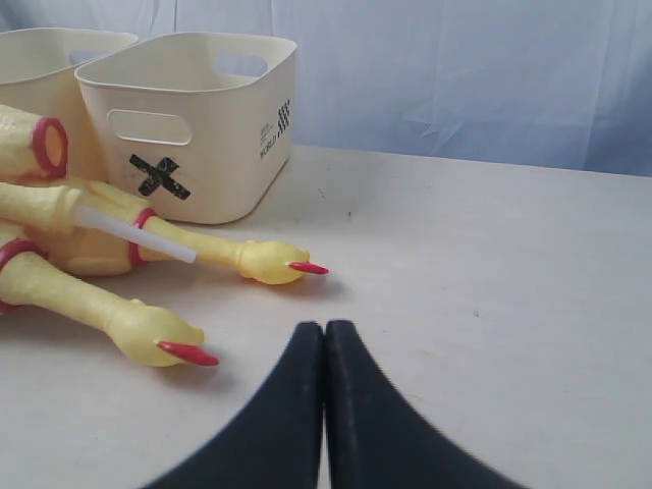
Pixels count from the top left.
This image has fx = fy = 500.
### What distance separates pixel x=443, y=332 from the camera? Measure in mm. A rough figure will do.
383mm

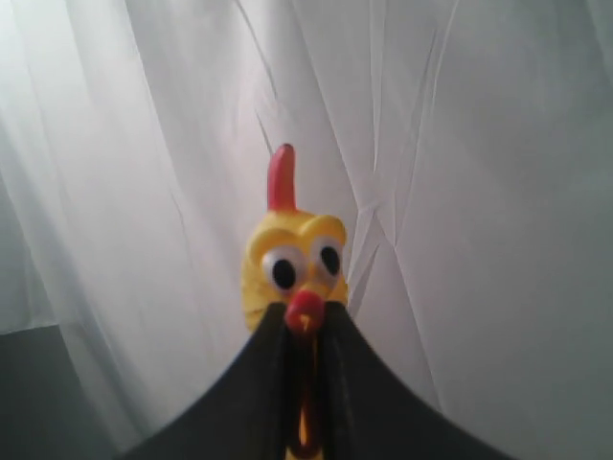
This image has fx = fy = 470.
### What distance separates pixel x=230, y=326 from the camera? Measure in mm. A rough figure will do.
627mm

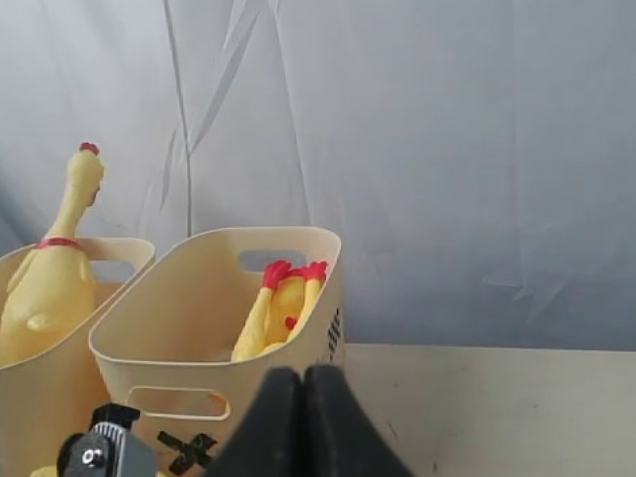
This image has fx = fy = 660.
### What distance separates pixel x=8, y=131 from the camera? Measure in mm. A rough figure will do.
864mm

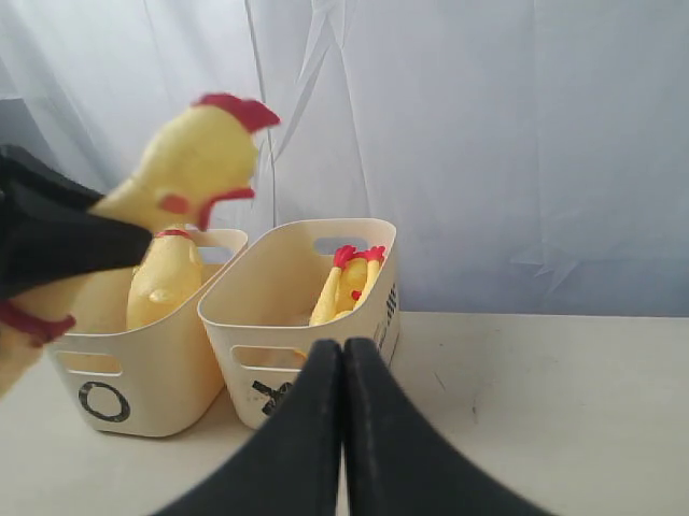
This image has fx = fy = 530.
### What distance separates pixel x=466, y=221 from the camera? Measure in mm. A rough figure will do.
768mm

